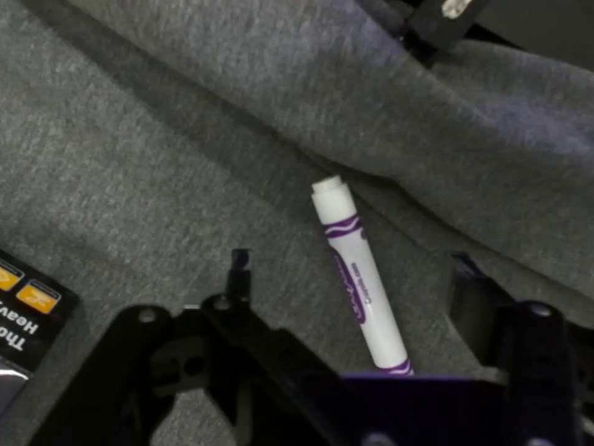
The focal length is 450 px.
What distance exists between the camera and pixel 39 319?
0.170 m

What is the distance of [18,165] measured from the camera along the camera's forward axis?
0.185 m

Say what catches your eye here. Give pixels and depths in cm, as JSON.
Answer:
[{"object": "purple Crayola marker", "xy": [361, 279], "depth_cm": 19.1}, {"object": "grey tablecloth", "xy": [133, 179], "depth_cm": 18.8}]

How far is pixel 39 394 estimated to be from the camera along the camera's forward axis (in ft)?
0.669

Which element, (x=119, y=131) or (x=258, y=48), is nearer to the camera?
(x=258, y=48)

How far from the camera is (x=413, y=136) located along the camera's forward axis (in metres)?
0.163

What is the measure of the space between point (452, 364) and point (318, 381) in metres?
0.143

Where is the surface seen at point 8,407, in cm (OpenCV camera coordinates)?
(-10.0, 6.4, 15.1)

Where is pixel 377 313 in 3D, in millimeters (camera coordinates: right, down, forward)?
(34, 38, 193)

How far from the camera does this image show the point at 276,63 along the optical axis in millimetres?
155

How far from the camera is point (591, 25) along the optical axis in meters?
0.189

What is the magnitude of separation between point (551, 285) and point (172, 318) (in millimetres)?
162

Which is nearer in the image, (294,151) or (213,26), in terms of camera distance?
(213,26)

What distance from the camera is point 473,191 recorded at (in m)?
0.173

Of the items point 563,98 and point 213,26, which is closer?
point 213,26

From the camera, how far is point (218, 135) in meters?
0.186

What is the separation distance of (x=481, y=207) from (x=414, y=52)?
0.206 feet

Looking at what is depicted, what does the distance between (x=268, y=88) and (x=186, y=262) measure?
0.083 metres
